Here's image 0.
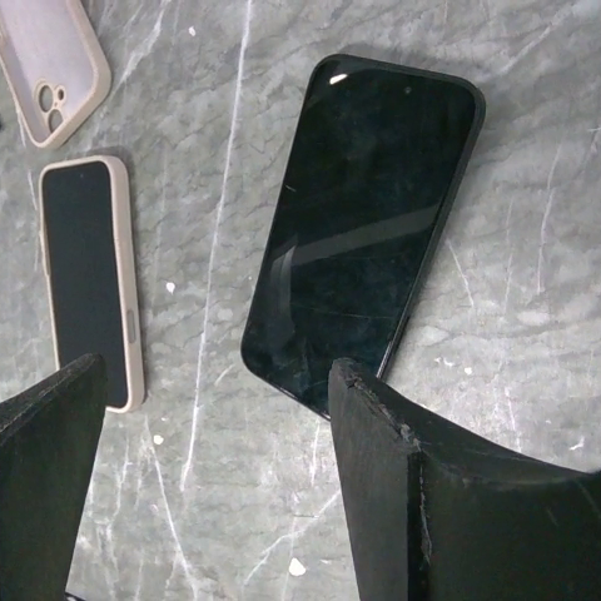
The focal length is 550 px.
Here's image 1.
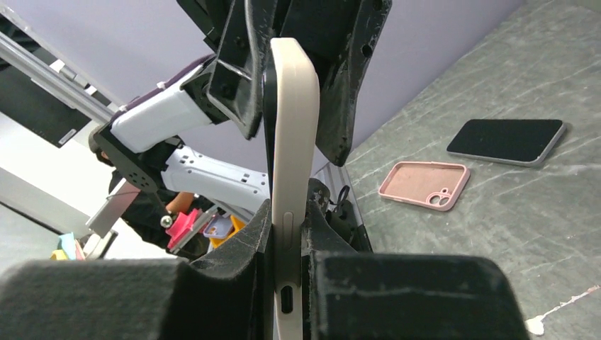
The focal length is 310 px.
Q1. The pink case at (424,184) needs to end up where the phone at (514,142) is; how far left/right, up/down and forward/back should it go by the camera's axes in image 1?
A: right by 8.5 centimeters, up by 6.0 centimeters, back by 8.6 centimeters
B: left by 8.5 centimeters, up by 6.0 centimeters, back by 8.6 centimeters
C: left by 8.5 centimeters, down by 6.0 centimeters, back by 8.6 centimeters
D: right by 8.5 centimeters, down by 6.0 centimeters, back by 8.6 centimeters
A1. A

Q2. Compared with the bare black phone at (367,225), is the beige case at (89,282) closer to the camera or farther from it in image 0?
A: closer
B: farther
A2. B

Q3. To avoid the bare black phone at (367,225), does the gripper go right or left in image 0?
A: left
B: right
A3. A

